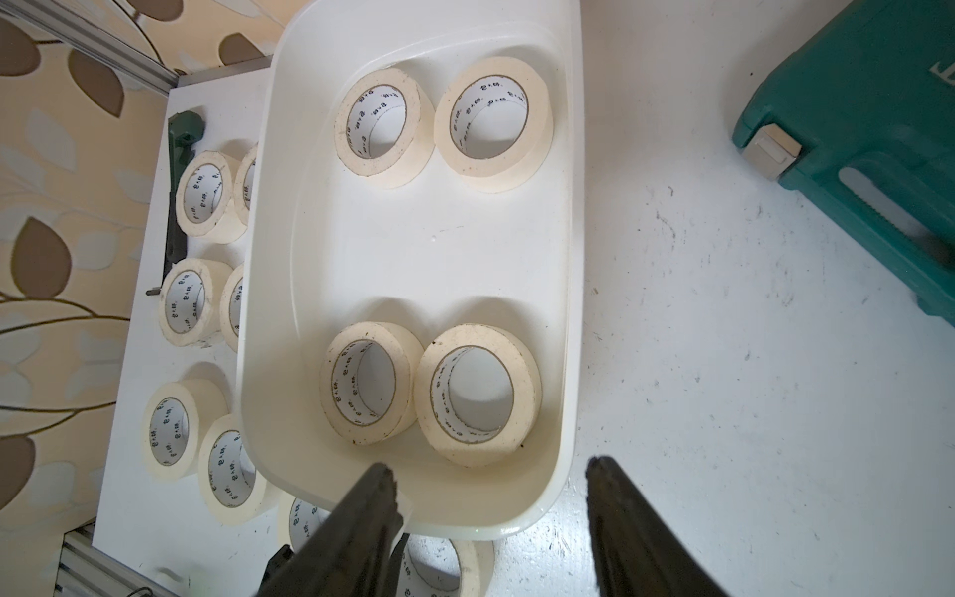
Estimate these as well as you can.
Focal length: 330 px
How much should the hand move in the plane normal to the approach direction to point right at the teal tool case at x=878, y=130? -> It's 25.6 centimetres to the right and 8.0 centimetres up in the gripper's frame.
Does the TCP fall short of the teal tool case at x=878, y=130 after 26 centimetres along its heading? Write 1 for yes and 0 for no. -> 0
